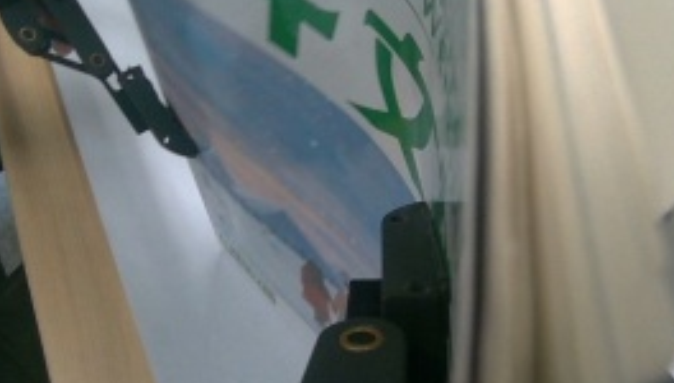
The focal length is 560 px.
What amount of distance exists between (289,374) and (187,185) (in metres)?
0.137

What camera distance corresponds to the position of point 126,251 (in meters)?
0.320

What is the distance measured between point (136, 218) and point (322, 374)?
290mm

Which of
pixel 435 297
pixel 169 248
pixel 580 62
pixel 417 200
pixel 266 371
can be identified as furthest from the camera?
pixel 169 248

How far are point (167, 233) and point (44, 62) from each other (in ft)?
0.610

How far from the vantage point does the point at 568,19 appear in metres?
0.058

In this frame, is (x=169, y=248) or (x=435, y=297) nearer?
(x=435, y=297)

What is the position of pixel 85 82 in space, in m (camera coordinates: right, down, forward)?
(-0.169, -0.073, 0.400)

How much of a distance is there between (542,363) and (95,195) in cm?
32.8

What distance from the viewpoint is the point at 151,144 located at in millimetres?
367

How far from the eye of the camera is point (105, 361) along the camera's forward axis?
0.946 feet

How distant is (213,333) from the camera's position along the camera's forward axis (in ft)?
0.947

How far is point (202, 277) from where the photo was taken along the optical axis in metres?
0.308

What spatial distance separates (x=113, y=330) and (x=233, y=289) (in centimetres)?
6.3

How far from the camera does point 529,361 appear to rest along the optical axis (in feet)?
0.207

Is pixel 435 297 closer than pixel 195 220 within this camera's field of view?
Yes

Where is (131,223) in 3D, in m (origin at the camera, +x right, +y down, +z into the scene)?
(-0.116, 0.019, 0.331)

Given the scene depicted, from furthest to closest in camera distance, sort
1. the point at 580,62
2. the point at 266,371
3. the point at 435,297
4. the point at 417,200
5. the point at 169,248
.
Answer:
1. the point at 169,248
2. the point at 266,371
3. the point at 417,200
4. the point at 435,297
5. the point at 580,62

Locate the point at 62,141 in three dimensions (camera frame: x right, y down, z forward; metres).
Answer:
(-0.174, -0.031, 0.376)

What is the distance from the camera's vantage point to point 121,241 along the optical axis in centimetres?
32.5

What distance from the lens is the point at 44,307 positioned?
0.310 m

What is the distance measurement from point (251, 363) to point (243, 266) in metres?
0.052

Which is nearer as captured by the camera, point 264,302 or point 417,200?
point 417,200
